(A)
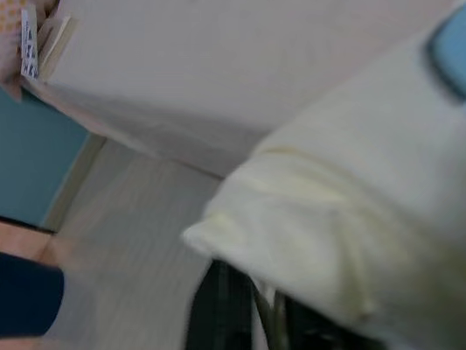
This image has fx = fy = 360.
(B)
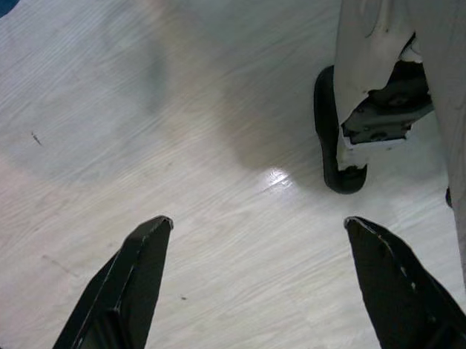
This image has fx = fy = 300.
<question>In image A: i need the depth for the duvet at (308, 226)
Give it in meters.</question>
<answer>0.072 meters</answer>
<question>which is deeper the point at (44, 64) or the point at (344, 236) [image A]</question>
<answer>the point at (44, 64)</answer>
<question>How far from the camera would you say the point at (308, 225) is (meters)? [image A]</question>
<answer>0.072 meters</answer>
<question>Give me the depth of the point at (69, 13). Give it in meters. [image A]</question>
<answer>0.818 meters</answer>
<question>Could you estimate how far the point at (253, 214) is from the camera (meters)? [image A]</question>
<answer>0.077 meters</answer>
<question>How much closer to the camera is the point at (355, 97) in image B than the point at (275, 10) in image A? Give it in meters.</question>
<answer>0.133 meters</answer>
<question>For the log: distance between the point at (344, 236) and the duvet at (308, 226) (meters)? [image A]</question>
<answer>0.007 meters</answer>
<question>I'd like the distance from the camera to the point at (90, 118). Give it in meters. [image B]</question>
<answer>0.475 meters</answer>
